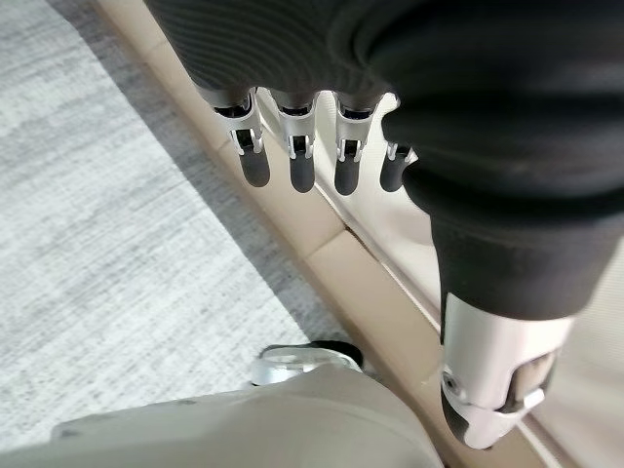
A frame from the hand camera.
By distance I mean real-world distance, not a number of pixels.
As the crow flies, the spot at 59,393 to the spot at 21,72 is 76.9 centimeters.
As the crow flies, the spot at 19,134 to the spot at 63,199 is 20.6 centimeters.
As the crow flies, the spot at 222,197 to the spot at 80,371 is 42.6 centimeters.
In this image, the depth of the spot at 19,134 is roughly 68.4 centimeters.
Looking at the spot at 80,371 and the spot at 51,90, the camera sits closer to the spot at 80,371.
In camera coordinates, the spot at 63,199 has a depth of 65.1 centimeters.
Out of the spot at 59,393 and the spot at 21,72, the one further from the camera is the spot at 21,72.
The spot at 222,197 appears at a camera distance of 70.4 centimeters.
